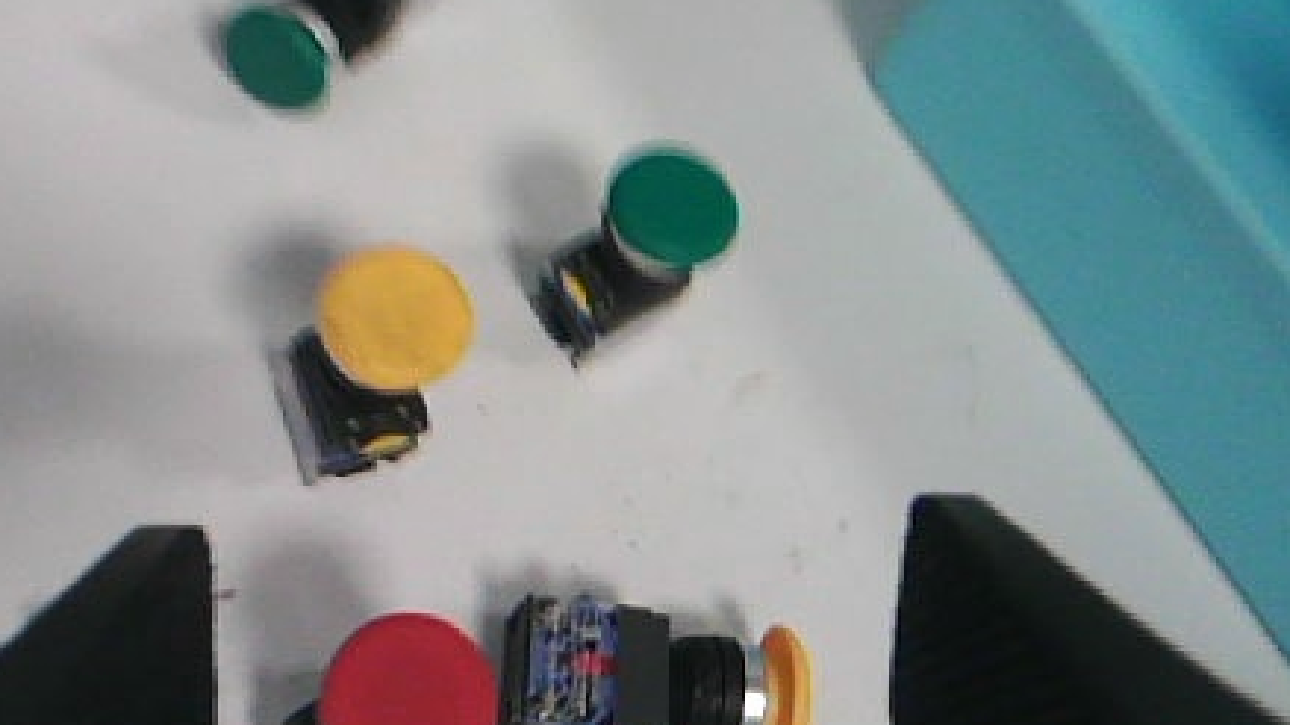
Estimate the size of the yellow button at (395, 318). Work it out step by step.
True size ≈ 3.6 cm
Endpoints: (319, 318), (472, 318)
Size in pixels = 472 - 319 = 153 px
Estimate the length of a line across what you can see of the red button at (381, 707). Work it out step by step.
True size ≈ 3.7 cm
Endpoints: (319, 707), (493, 707)
Size in pixels = 493 - 319 = 174 px
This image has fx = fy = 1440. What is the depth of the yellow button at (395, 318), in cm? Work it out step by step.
Depth = focal length × true size / size in pixels = 1440 × 3.6 / 153 = 33.9 cm
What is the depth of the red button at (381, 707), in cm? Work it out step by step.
Depth = focal length × true size / size in pixels = 1440 × 3.7 / 174 = 30.6 cm
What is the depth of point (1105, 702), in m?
0.08
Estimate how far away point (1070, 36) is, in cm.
43.8
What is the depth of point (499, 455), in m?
0.42
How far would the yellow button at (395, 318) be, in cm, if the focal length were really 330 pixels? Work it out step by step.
Depth = focal length × true size / size in pixels = 330 × 3.6 / 153 = 7.8 cm
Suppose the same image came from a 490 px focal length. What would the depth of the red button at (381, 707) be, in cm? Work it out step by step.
Depth = focal length × true size / size in pixels = 490 × 3.7 / 174 = 10.4 cm
